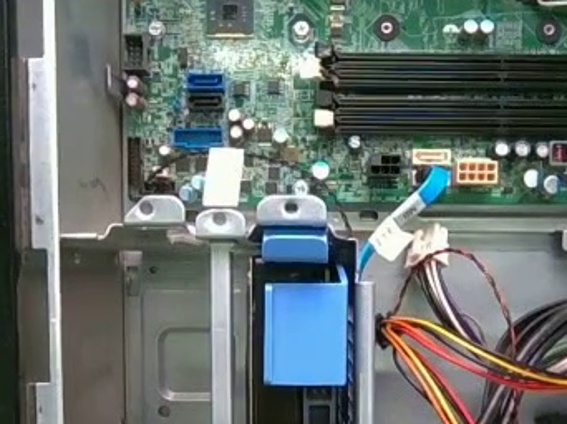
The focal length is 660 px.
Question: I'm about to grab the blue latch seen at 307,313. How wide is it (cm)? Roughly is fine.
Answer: The blue latch seen at 307,313: about 2cm.

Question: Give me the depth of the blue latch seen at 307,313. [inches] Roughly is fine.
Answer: 7in or so.

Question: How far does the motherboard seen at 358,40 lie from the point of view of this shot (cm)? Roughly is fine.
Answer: Estimated at 30cm.

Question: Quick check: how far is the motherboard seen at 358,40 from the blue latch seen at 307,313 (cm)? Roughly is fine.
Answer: Estimated: 18cm.

